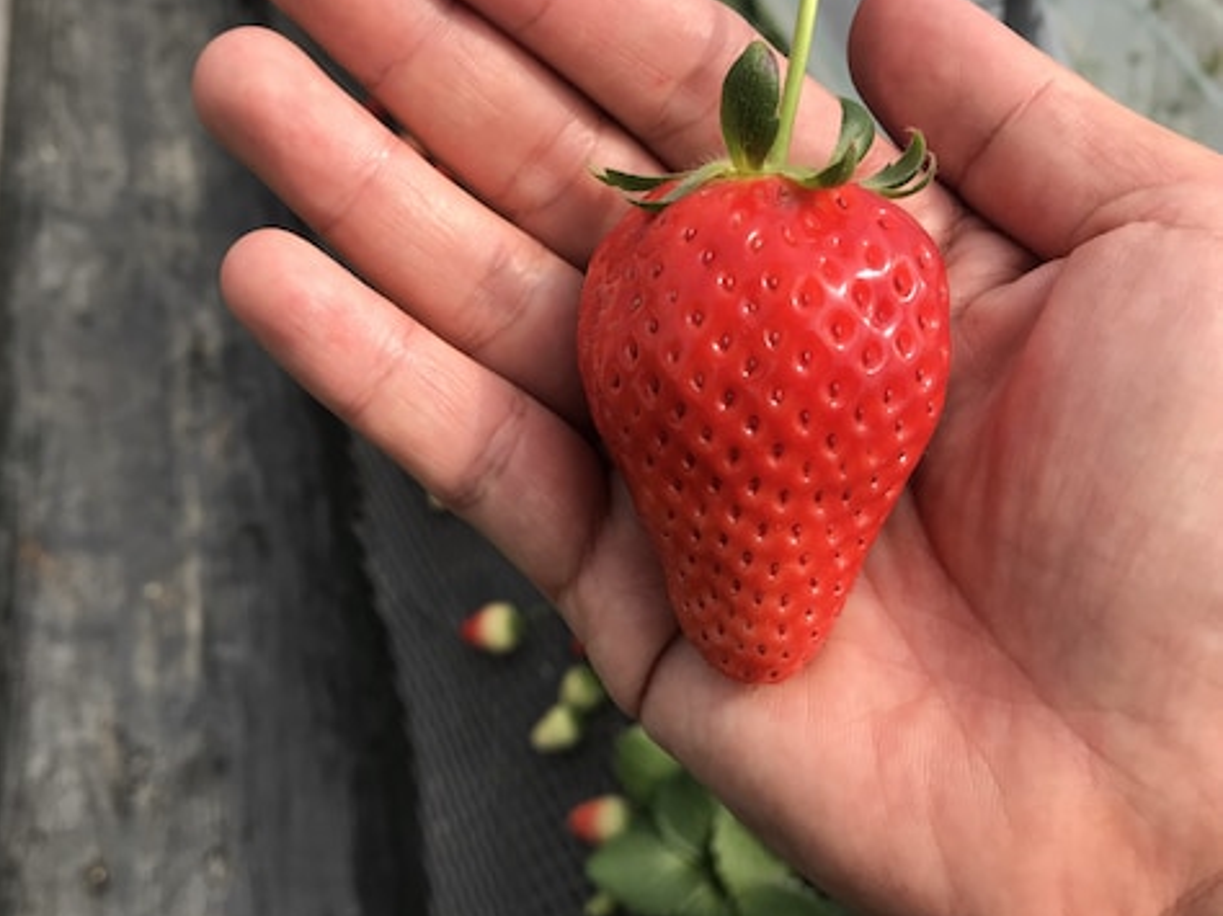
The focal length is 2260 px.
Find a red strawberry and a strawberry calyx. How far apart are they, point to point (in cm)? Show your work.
Red strawberry: pixel (765, 375), depth ≈ 28.7 cm
Strawberry calyx: pixel (767, 145), depth ≈ 29.5 cm
Difference across the image ≈ 3.0 cm
Depth difference = 29.5 − 28.7 = 0.8 cm
Straight-line distance = √(difference across the image² + depth difference²) = √(3.0² + 0.8²) = 3.1 cm
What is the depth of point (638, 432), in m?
0.298
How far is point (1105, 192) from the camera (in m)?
0.318
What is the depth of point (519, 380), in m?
0.346
